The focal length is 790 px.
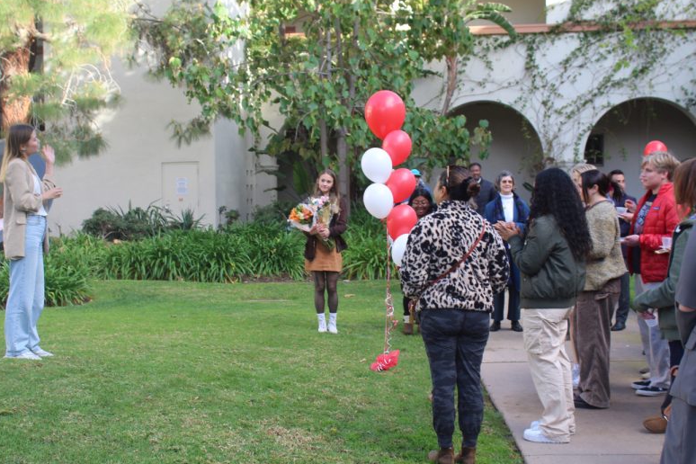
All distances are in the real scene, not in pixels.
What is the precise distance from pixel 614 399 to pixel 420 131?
8.96 m

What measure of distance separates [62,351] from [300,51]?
32.1 feet

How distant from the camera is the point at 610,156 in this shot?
20824mm

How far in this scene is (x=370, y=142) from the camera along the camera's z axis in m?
16.0

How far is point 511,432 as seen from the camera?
572cm

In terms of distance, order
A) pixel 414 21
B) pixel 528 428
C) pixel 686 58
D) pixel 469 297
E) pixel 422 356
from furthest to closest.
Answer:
pixel 686 58
pixel 414 21
pixel 422 356
pixel 528 428
pixel 469 297

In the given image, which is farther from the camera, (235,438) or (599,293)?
(599,293)

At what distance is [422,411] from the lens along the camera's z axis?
20.0ft

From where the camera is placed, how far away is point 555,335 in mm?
5355

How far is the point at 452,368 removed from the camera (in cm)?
482

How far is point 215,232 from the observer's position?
16.9m

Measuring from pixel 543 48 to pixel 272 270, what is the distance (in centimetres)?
843

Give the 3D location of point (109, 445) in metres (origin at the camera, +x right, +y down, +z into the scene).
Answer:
(-1.51, 1.35, 4.99)

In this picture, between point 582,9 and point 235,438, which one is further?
point 582,9

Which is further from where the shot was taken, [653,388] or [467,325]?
[653,388]

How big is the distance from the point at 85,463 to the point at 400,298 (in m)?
7.89

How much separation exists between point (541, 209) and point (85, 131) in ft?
37.3

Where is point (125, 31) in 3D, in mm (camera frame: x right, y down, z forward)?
(-3738, -3360, 13338)

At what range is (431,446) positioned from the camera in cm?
532

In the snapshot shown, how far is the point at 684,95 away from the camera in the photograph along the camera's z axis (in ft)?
59.7

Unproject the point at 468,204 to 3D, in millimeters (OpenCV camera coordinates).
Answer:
(759, -173, 5029)

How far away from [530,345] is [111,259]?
37.7ft

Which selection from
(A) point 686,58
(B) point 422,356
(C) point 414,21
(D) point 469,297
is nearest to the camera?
(D) point 469,297
